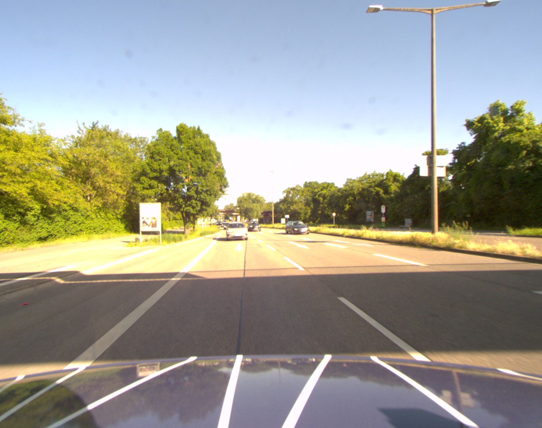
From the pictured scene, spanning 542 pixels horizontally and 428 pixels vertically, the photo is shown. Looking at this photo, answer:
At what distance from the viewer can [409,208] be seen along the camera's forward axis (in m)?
45.2

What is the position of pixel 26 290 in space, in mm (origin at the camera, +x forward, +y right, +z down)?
(5627, -6007, 1860)

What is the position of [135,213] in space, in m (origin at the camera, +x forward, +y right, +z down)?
(31.09, -17.25, -0.13)

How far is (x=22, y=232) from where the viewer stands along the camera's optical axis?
1439cm

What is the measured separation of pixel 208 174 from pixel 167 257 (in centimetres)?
1489

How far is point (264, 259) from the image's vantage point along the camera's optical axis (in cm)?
1074

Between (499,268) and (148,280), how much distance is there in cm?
1024

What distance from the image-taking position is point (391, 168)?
54510 mm

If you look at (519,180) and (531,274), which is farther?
(519,180)

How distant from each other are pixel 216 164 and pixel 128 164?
11.7 metres

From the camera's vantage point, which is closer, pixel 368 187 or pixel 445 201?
pixel 445 201

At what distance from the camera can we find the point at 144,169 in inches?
986

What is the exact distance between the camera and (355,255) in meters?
11.7

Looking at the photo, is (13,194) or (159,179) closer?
(13,194)

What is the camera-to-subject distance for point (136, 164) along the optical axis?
2507 cm

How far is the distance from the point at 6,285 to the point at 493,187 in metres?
38.1

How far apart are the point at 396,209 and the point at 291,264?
1707 inches

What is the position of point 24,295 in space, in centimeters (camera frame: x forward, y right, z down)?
(539, -580, 192)

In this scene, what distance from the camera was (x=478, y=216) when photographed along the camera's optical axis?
34.3 m

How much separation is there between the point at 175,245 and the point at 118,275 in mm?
10243

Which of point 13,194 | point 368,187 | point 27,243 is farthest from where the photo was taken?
point 368,187

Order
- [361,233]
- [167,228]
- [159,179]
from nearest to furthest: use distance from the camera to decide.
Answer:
[361,233] < [159,179] < [167,228]

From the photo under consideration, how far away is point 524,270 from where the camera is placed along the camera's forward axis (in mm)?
8084
